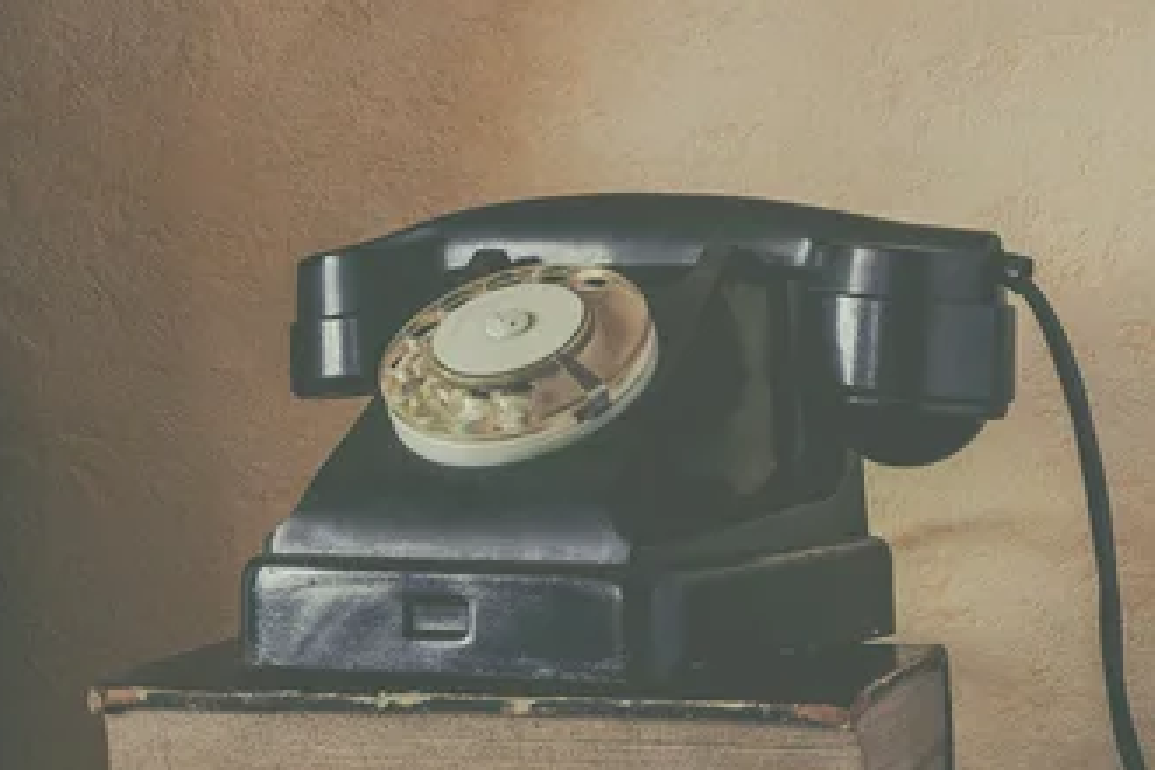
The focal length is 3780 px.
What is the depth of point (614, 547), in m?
1.11
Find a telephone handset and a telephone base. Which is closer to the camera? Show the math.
Telephone handset: at (841, 267), depth ≈ 124.3 cm
Telephone base: at (558, 614), depth ≈ 109.8 cm
Comparison: 109.8 < 124.3
Closer: telephone base
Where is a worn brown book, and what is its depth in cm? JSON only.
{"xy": [540, 764], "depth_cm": 108.7}
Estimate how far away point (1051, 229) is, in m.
1.42
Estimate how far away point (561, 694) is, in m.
1.09
